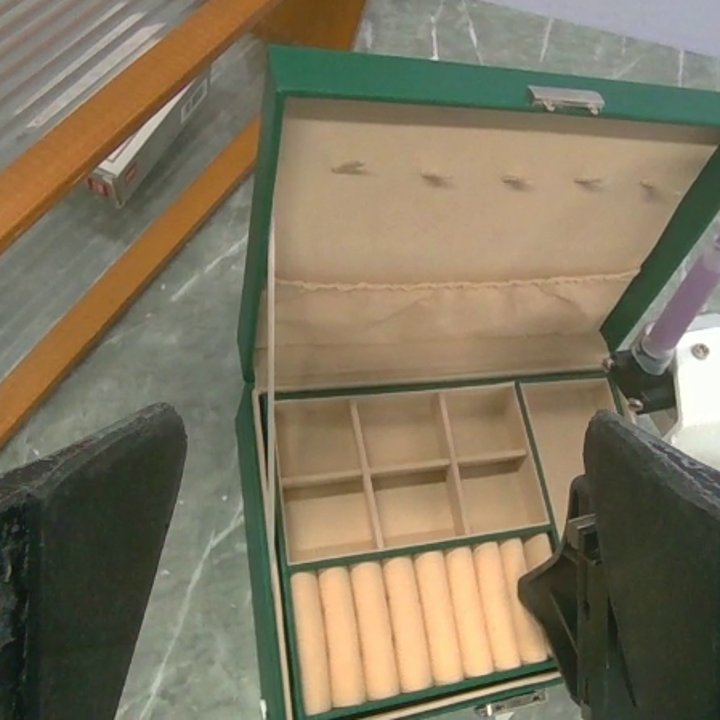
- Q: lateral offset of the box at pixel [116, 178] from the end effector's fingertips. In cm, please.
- 16.5 cm to the left.
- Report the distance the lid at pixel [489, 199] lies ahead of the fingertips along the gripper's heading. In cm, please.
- 17.8 cm.
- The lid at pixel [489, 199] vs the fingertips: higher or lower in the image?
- Higher.
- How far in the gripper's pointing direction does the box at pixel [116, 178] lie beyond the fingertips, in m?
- 0.238 m.
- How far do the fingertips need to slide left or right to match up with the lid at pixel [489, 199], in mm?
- 42 mm to the right.
